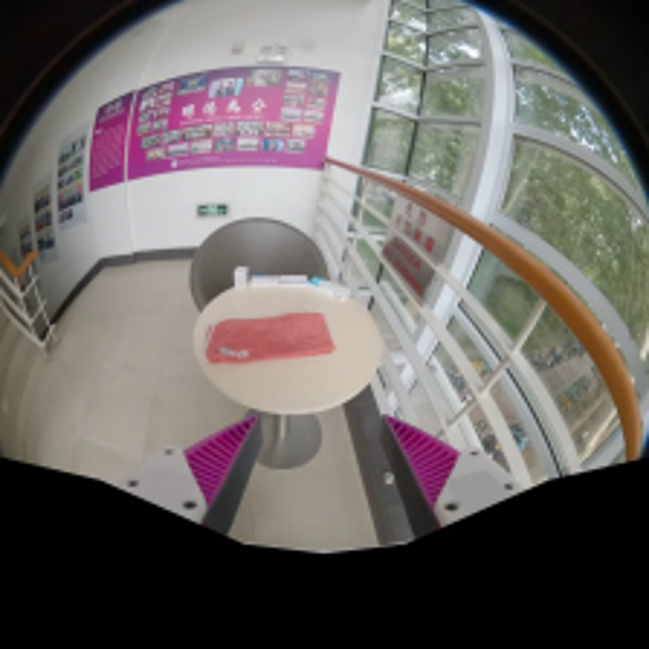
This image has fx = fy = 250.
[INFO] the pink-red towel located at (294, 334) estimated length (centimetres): 36
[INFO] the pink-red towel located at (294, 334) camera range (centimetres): 74
